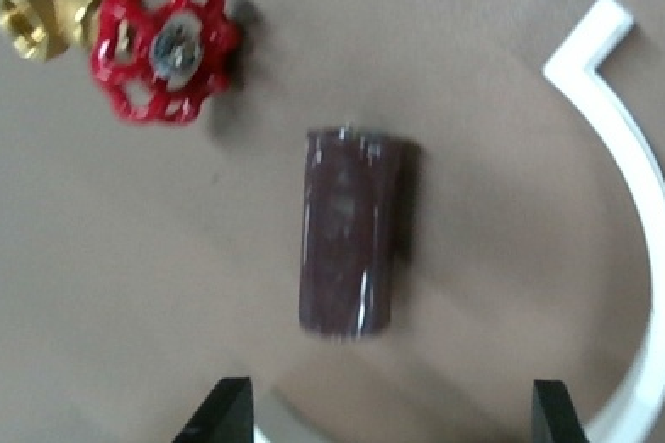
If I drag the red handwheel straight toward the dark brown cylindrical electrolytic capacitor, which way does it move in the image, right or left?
Right

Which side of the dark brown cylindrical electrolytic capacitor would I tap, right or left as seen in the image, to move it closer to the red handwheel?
Right

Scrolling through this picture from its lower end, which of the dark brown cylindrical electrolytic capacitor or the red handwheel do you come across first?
The dark brown cylindrical electrolytic capacitor

